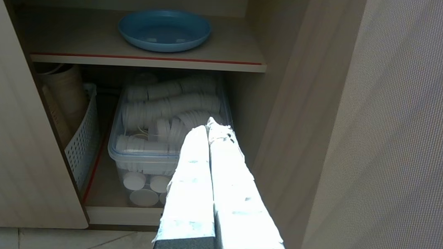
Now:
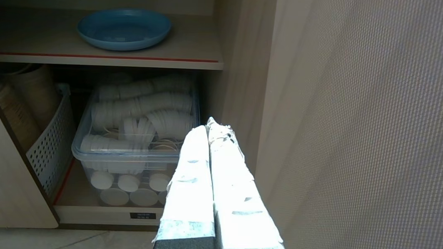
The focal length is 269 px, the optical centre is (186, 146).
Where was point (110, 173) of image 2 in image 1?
[143, 174]
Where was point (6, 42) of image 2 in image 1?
[48, 42]
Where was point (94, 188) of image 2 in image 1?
[126, 189]
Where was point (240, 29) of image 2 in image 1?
[302, 33]
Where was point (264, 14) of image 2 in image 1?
[341, 19]
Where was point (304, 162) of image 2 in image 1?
[401, 166]
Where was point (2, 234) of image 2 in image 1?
[30, 234]
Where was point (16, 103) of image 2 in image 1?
[52, 103]
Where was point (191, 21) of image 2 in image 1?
[225, 22]
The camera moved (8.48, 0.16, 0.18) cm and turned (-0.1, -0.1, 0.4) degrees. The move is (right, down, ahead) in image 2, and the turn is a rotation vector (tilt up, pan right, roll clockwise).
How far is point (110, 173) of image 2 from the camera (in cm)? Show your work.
Match in image 1: (143, 174)
Lens distortion: small
Corrected for the turn = (143, 174) rotated by (0.1, 0.1, -0.4) degrees = (144, 174)
Shift in x = 144 - 110 = 34 px
Pixels from centre = 144 - 186 = -42 px
Depth = (focal length * move right - pixels from centre * move ahead) / shift = (269 * 8.48 - (-42) * 0.18) / 34 = (2281.12 - (-7.56)) / 34 = 2288.68 / 34 = 67.3 cm
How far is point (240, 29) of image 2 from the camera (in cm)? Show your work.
Match in image 1: (302, 33)
Lens distortion: small
Corrected for the turn = (302, 33) rotated by (0.1, 0.1, -0.4) degrees = (302, 32)
Shift in x = 302 - 240 = 62 px
Pixels from centre = 302 - 186 = 116 px
Depth = (focal length * move right - pixels from centre * move ahead) / shift = (269 * 8.48 - 116 * 0.18) / 62 = (2281.12 - 20.88) / 62 = 2260.24 / 62 = 36.5 cm
